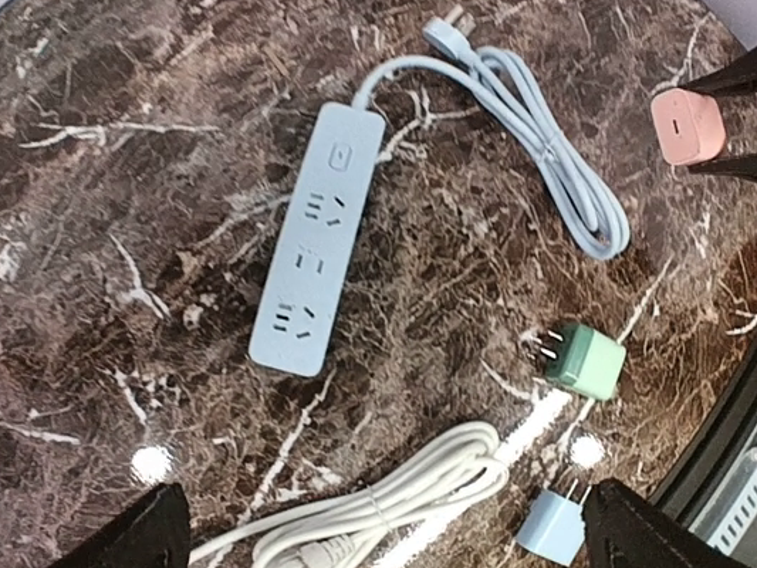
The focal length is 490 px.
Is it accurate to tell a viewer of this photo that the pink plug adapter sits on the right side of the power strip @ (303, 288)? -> yes
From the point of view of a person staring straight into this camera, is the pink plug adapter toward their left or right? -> left
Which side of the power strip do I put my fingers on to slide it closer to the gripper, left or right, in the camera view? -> left
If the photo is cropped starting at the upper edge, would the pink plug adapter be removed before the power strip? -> yes
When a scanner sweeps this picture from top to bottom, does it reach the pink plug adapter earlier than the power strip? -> yes
